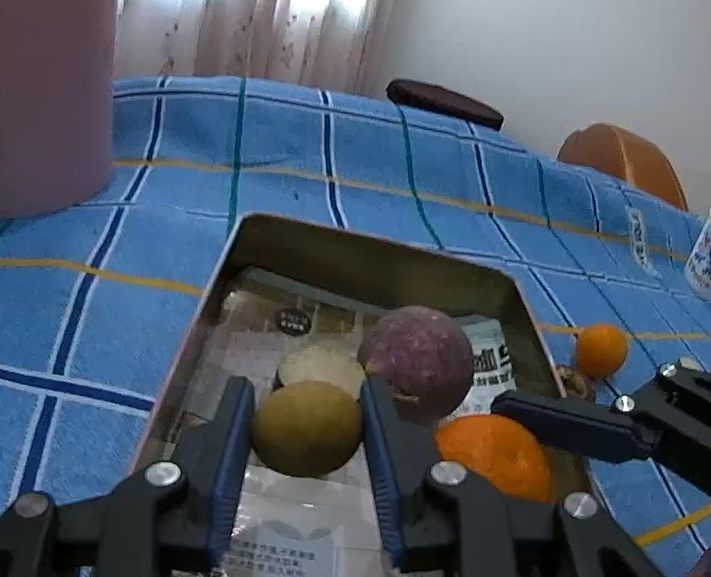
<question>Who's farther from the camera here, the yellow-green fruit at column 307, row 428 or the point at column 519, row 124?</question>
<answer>the point at column 519, row 124</answer>
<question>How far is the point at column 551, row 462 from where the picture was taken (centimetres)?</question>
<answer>15.6 cm</answer>
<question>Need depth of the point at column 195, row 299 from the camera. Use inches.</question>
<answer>8.5 in</answer>
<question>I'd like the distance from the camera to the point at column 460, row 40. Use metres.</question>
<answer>2.206 m</answer>
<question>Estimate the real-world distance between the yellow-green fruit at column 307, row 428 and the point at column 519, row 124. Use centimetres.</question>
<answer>261.5 cm</answer>
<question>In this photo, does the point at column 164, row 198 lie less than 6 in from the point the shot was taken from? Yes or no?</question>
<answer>no</answer>
